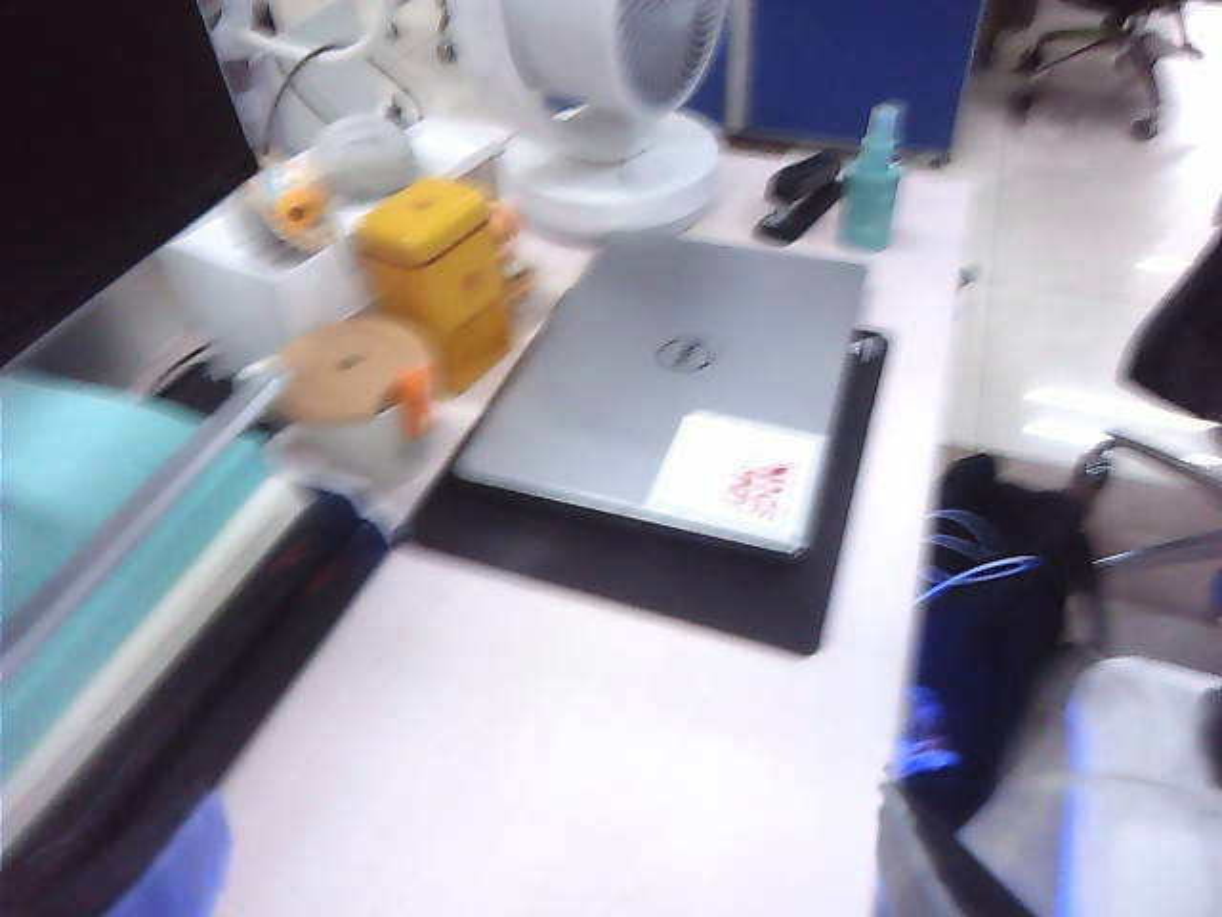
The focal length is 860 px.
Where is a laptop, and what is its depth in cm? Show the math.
Position in the image: (673, 400)
Edge pixels: (533, 342), (834, 413)
Size in pixels = √((834 − 533)² + (413 − 342)²) = 309 px
True size ≈ 22.8 cm
Depth = focal length × true size / size in pixels = 860 × 22.8 / 309 = 63.5 cm
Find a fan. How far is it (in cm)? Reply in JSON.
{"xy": [592, 75], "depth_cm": 69.0}
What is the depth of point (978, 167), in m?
2.479
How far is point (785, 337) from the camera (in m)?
0.649
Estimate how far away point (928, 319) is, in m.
0.698
